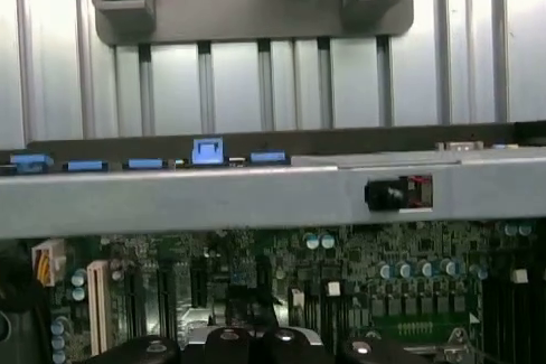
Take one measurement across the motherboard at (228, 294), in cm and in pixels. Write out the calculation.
Physical size ≈ 27.6 cm
Endpoints: (51, 305), (485, 279)
Size in pixels = √((485 − 51)² + (305 − 279)²) = 435 px
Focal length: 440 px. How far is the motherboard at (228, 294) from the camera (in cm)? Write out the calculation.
Depth = focal length × physical size ÷ size in pixels = 440 × 27.6 ÷ 435 = 27.9 cm
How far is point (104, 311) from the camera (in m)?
0.27
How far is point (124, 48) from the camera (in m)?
0.29
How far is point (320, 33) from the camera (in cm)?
29.1
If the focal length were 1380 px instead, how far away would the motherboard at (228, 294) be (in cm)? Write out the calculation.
Depth = focal length × physical size ÷ size in pixels = 1380 × 27.6 ÷ 435 = 87.6 cm
